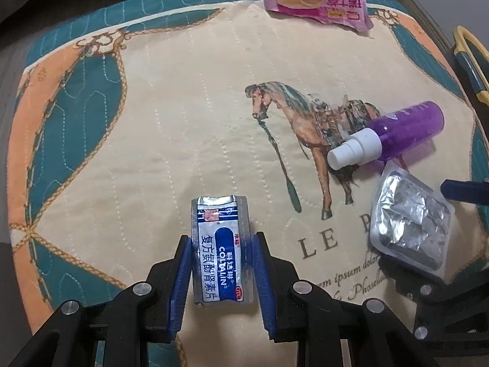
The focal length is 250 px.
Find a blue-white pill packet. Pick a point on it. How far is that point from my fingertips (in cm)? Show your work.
Where the fingertips would meet: pixel (223, 245), depth ~ 13.1 cm
Blue-white pill packet: pixel (222, 259), depth ~ 11.1 cm
Ahead = object depth - fingertip depth = 11.1 - 13.1 = -2.0 cm
Right of the fingertips ~ 0.0 cm
Down from the fingertips ~ 0.2 cm
Total distance = sqrt(ahead**2 + right**2 + down**2) = sqrt((-2.0)**2 + 0.0**2 + 0.2**2) = 2.0 cm
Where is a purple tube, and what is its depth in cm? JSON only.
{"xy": [388, 135], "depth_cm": 13.9}
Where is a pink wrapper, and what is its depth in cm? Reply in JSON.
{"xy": [341, 4], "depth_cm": 18.2}
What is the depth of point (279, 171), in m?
0.156
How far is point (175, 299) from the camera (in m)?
0.073
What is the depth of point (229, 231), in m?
0.115
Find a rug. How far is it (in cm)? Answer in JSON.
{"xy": [138, 103], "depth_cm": 16.4}
